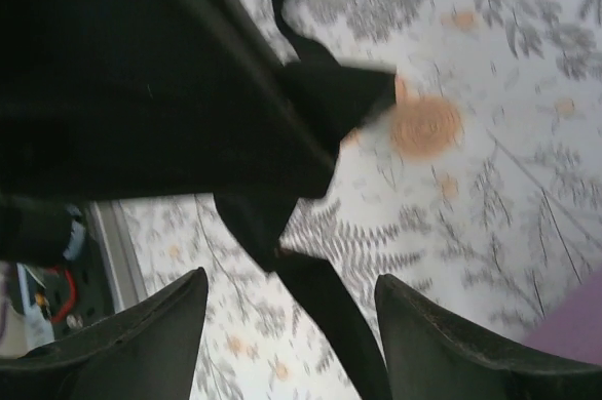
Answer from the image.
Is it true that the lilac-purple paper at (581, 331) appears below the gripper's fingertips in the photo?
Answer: Yes.
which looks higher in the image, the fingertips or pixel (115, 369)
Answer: The fingertips are higher in the image.
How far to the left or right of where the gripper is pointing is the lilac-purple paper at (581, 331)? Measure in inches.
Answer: 5 inches to the right, more or less.
